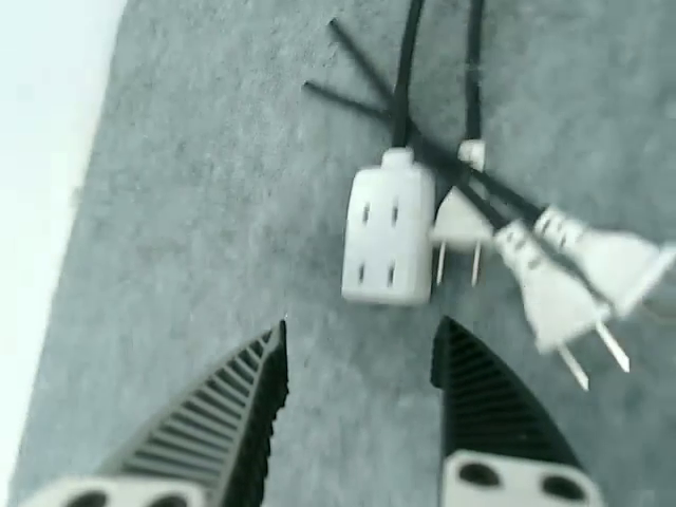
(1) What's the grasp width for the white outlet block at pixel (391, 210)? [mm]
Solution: Roughly 33 millimetres.
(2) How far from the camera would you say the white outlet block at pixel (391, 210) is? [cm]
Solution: 18 centimetres from the camera.
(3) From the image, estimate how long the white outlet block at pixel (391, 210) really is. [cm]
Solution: It measures roughly 6 centimetres.
